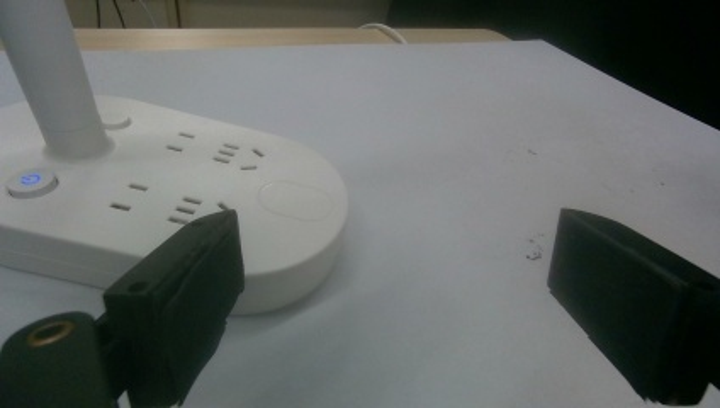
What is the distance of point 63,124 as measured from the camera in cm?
15.3

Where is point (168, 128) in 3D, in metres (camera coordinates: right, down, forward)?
(-0.102, -0.040, 0.196)

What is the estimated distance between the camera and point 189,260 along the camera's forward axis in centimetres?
6.4

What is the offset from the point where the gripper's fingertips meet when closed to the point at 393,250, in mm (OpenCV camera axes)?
(9, 18, 91)

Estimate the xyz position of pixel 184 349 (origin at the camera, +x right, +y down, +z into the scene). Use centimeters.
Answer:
(-3.0, 2.5, 6.3)

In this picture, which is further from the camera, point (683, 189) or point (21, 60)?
point (683, 189)

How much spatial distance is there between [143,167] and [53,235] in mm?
46

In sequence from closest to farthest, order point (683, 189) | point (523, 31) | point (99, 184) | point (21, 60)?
point (21, 60), point (99, 184), point (683, 189), point (523, 31)

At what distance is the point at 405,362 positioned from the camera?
0.159 metres

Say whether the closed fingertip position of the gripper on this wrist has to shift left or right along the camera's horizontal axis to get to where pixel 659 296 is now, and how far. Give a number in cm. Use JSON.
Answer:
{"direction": "right", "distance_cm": 4.4}

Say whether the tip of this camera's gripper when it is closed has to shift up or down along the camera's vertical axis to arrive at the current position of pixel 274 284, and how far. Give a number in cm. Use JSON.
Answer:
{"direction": "down", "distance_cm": 2.5}

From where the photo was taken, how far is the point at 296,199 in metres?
0.176

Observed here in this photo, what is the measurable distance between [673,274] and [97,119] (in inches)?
8.05

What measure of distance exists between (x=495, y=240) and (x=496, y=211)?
29 mm

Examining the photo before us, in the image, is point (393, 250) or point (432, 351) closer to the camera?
point (432, 351)

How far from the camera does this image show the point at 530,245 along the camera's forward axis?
231 mm

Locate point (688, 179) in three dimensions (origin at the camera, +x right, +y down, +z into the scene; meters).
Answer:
(0.309, -0.024, 0.345)

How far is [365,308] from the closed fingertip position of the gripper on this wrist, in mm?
75

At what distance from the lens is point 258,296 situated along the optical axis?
15.1cm

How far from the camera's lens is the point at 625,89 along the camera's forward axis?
504 millimetres

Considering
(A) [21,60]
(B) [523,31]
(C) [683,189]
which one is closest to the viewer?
(A) [21,60]

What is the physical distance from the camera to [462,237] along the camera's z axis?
22.4 centimetres

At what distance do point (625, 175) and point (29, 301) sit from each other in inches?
16.33

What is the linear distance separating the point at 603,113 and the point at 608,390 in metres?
0.359

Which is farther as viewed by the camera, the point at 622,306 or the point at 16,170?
the point at 16,170

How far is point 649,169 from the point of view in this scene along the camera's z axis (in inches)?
13.53

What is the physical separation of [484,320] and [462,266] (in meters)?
0.034
